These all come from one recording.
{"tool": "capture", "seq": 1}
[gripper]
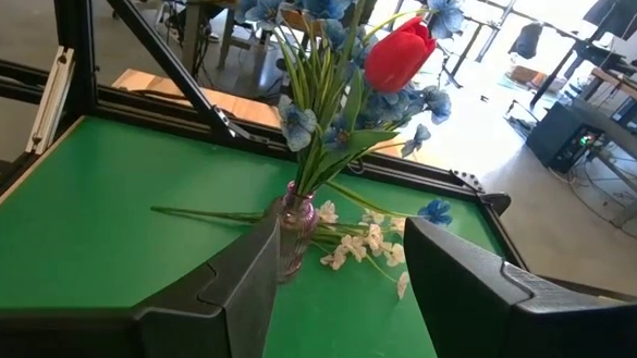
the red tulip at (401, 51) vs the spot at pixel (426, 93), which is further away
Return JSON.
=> {"answer": "spot at pixel (426, 93)"}
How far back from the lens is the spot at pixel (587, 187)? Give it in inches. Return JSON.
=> {"answer_in": 123.2}
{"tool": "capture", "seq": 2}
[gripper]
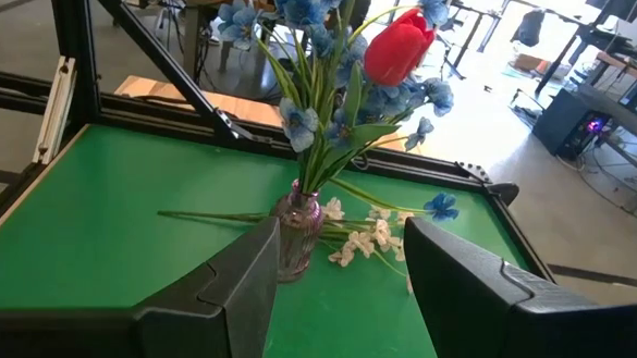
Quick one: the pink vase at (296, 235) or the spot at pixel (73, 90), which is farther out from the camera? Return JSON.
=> {"answer": "spot at pixel (73, 90)"}
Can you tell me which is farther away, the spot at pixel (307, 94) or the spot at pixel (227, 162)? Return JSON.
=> {"answer": "spot at pixel (227, 162)"}
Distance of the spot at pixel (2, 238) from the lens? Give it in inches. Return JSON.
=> {"answer_in": 14.8}
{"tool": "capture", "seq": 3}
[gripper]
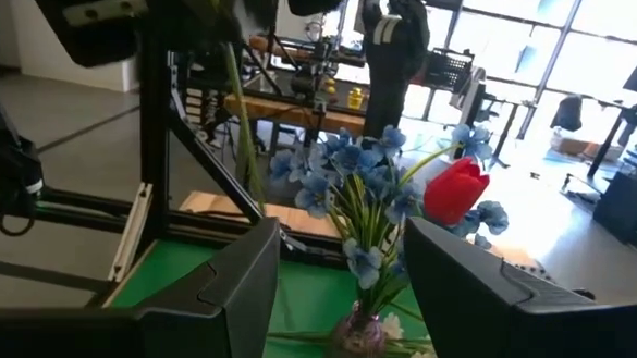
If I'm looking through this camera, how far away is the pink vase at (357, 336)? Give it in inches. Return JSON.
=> {"answer_in": 14.4}
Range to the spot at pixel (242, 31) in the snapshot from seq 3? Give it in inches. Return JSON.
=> {"answer_in": 6.8}
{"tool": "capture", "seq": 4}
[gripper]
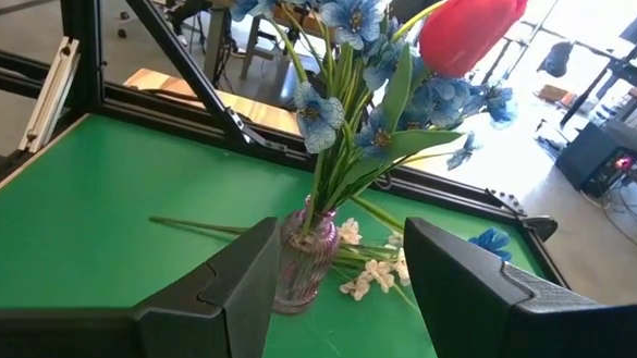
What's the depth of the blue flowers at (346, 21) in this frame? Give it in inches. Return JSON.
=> {"answer_in": 7.5}
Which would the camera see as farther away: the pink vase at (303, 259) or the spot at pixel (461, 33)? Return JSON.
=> {"answer": "pink vase at (303, 259)"}
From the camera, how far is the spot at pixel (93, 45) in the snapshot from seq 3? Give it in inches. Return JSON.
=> {"answer_in": 8.6}
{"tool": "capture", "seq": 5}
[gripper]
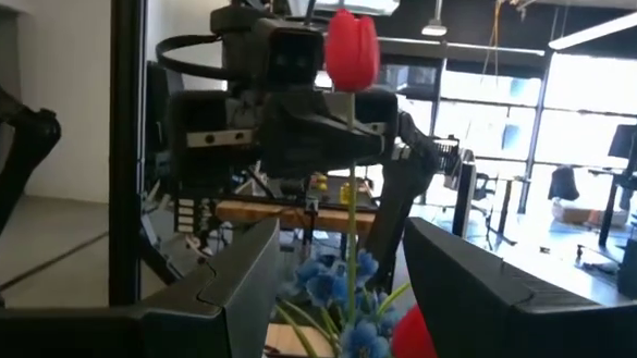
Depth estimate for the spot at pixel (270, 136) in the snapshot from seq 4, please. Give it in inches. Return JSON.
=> {"answer_in": 23.5}
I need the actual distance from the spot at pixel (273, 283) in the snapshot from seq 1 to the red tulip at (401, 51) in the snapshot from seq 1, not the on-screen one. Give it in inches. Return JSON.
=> {"answer_in": 6.4}
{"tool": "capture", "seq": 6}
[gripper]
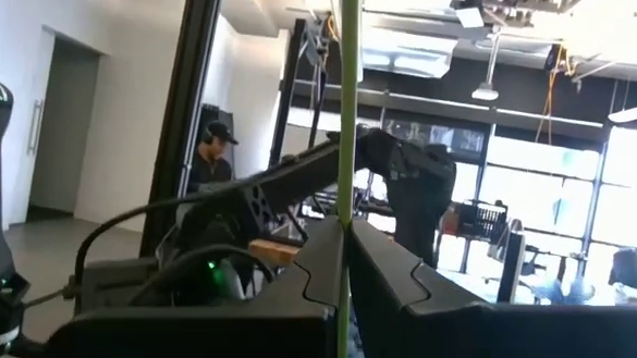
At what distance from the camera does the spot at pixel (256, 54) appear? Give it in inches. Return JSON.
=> {"answer_in": 187.4}
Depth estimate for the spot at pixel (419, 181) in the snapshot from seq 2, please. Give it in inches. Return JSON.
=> {"answer_in": 26.8}
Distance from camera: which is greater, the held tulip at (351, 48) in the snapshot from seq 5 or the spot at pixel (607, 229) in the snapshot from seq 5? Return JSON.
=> {"answer": "spot at pixel (607, 229) in the snapshot from seq 5"}
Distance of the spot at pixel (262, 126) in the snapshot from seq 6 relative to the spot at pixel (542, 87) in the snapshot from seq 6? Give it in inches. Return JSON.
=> {"answer_in": 139.9}
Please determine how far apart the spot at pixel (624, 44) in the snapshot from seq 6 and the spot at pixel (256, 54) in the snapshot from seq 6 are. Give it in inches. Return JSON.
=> {"answer_in": 161.7}
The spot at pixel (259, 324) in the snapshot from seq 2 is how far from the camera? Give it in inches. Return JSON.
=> {"answer_in": 3.2}
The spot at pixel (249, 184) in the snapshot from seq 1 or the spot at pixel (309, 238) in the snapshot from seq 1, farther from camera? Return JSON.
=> {"answer": "spot at pixel (249, 184) in the snapshot from seq 1"}
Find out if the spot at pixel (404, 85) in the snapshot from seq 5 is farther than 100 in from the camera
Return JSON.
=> {"answer": true}
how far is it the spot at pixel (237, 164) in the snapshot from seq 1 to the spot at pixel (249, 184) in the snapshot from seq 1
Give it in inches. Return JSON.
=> {"answer_in": 1.9}
